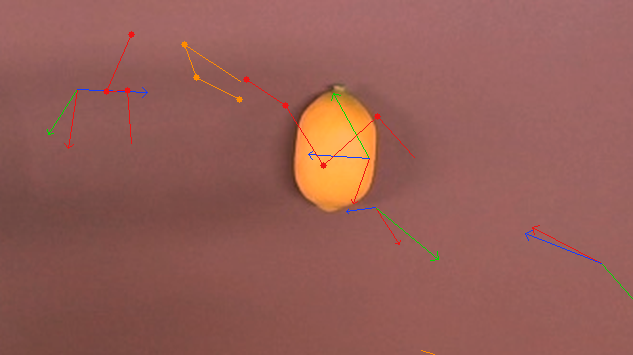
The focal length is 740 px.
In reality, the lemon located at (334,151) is 5.9 cm wide.
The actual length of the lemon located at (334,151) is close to 9.4 cm.
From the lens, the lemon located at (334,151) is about 52.4 cm away.
